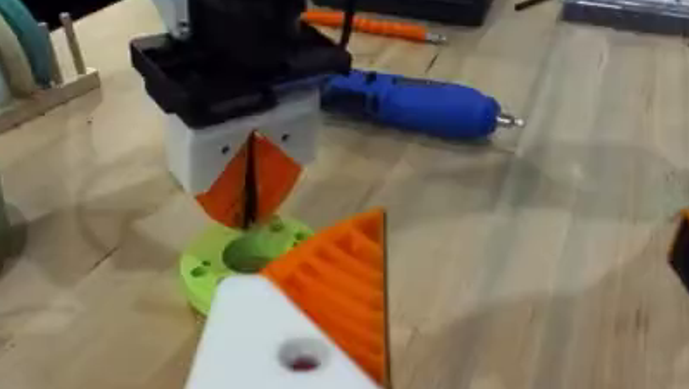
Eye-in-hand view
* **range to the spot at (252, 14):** 30.0 cm
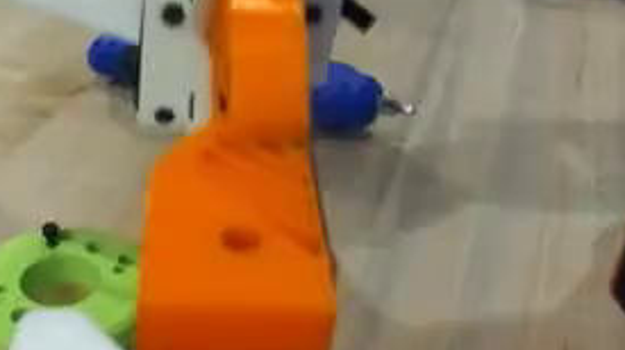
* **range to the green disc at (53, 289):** 39.9 cm
